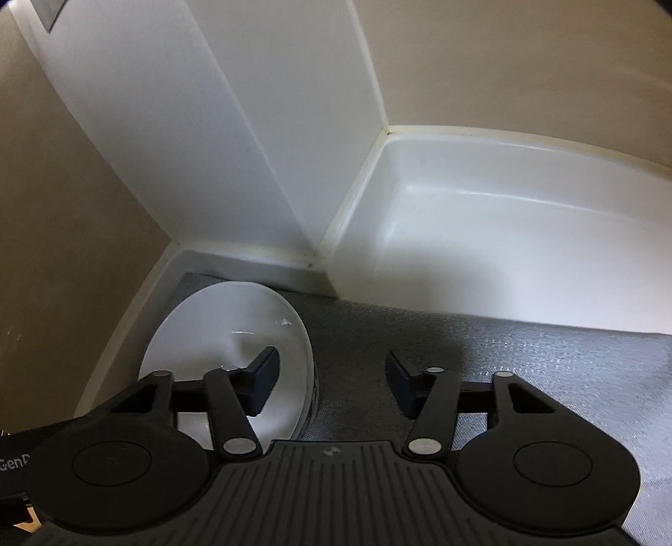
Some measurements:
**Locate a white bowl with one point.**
(x=234, y=336)

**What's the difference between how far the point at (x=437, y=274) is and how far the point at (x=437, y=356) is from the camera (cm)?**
3.5cm.

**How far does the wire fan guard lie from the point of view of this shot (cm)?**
I don't see any wire fan guard in this image.

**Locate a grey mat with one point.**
(x=503, y=361)

